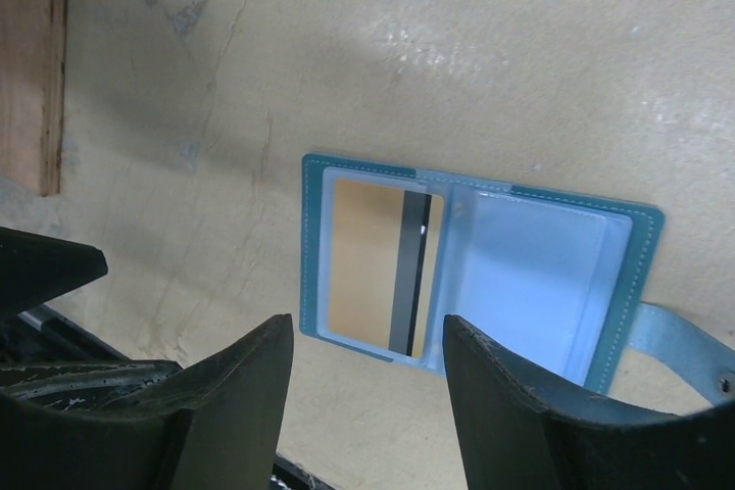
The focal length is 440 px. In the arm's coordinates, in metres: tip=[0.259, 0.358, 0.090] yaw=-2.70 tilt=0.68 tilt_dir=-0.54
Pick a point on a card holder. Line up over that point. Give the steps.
Card holder: pixel (431, 244)
Where the gripper would land: (429, 271)
Gap right in the picture: about 0.001 m
Gap up in the picture: about 0.013 m
Picture right, in the arm's axes = (cos(yaw), sin(yaw)) = (cos(-2.70), sin(-2.70)) = (-0.904, -0.427)
Picture up, in the arm's axes = (-sin(yaw), cos(yaw)) = (0.427, -0.904)
Move = gap right * picture right + gap up * picture up = 0.001 * (-0.904, -0.427) + 0.013 * (0.427, -0.904) = (0.005, -0.012) m
Target = tip + move = (0.259, 0.358) + (0.005, -0.012) = (0.264, 0.346) m
Distance to move = sqrt(0.005^2 + (-0.012)^2) = 0.013 m
Lined up to begin with (within 0.02 m)? 0.013 < 0.02, so yes
